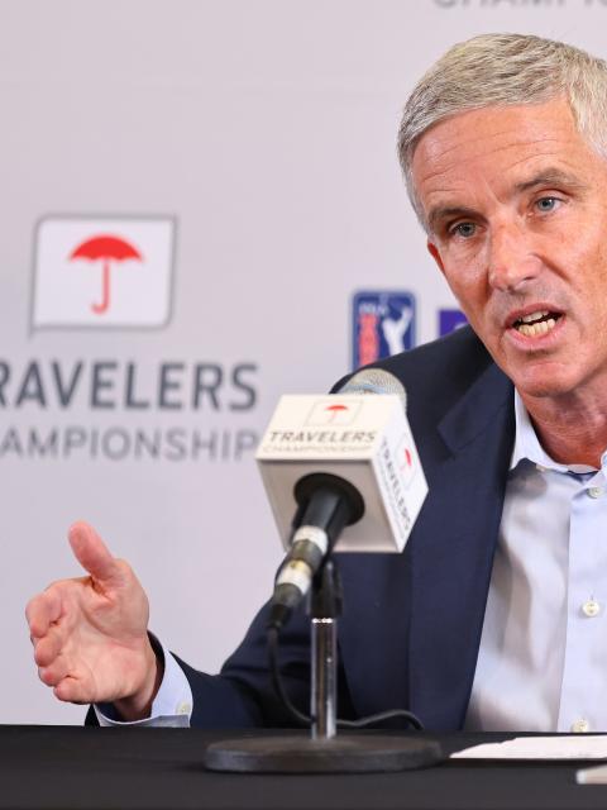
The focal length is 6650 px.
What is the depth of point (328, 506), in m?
4.316
